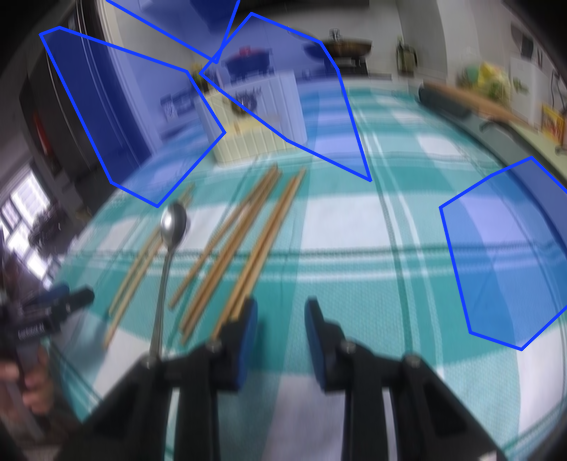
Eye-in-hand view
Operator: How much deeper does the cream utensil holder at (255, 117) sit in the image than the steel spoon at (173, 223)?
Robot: 0.053 m
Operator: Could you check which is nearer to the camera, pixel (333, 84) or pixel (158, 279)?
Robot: Pixel (158, 279)
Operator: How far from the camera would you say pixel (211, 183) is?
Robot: 0.304 m
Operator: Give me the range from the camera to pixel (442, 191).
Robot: 0.190 m
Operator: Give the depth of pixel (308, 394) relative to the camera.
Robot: 0.104 m
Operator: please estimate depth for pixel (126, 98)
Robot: 0.570 m
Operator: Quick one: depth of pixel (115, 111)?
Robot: 0.612 m
